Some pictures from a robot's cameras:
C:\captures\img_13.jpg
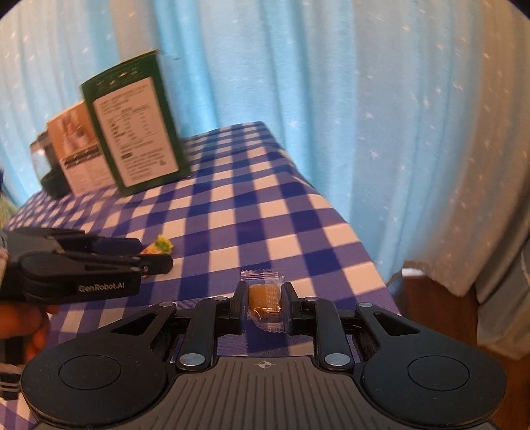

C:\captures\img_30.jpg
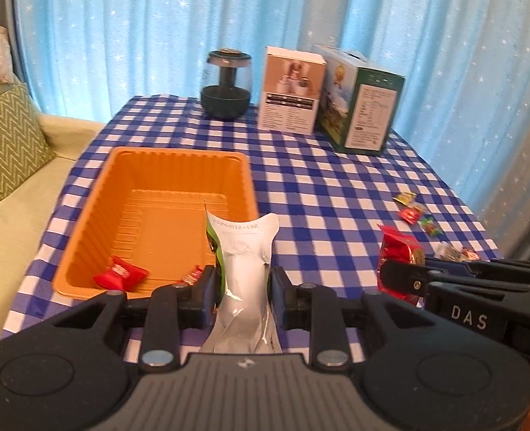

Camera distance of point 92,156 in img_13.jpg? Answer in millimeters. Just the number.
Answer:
378
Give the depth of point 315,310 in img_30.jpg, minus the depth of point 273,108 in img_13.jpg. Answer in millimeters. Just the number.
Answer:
-489
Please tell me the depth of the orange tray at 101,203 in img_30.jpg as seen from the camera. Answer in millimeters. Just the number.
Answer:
344
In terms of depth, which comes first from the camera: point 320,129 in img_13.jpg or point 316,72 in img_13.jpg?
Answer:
point 316,72 in img_13.jpg
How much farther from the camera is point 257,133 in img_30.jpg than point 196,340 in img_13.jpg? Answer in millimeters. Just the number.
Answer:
607
